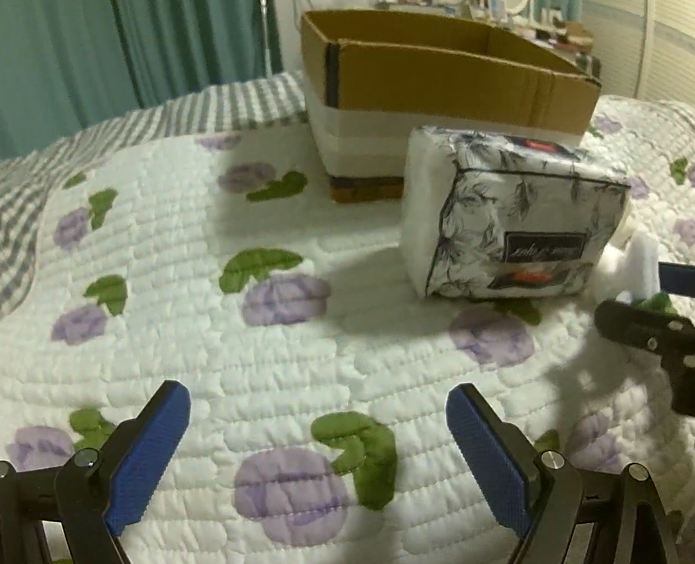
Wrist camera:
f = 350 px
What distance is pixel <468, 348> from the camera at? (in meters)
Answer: 0.162
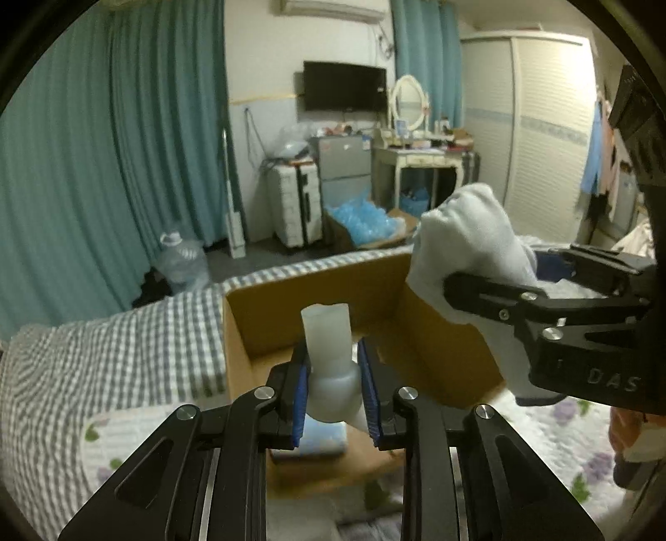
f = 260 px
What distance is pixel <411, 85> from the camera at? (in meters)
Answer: 1.677
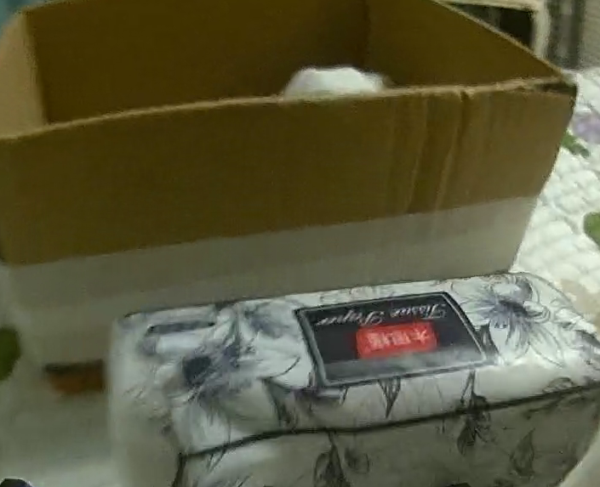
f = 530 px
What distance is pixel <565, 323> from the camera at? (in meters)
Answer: 0.113
